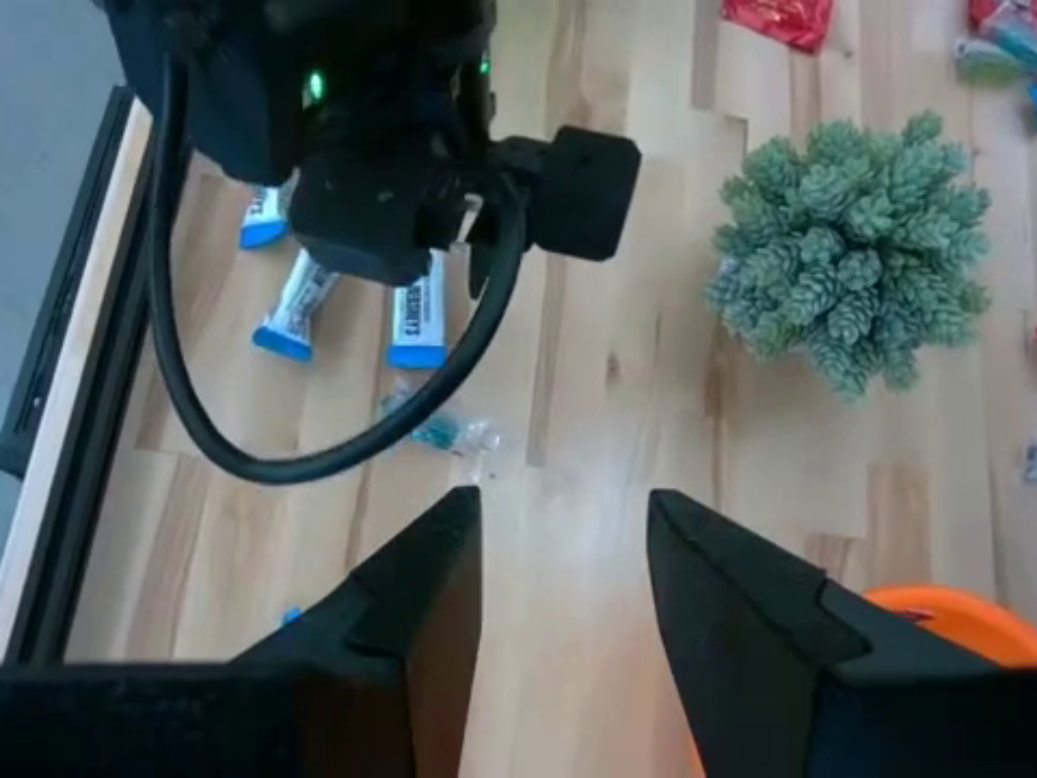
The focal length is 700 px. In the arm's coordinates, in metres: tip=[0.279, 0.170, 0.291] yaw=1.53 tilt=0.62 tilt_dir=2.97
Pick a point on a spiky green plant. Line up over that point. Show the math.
Spiky green plant: at (852, 245)
Spot straight below the gripper: (478, 569)
Gap right in the image ≈ 0.181 m
Gap up in the image ≈ 0.155 m
Image right, in the arm's axes = (cos(yaw), sin(yaw)) = (cos(1.53), sin(1.53)) = (0.041, 0.999)
Image up, in the arm's axes = (-sin(yaw), cos(yaw)) = (-0.999, 0.041)
Move = gap right × image right + gap up × image up = 0.181 × (0.041, 0.999) + 0.155 × (-0.999, 0.041) = (-0.147, 0.187) m
New position = tip + move = (0.279, 0.170) + (-0.147, 0.187) = (0.132, 0.357) m
Distance to move = √((-0.147)² + 0.187²) = 0.238 m
Lined up before the move (within 0.02 m)? 0.238 ≥ 0.02, so no
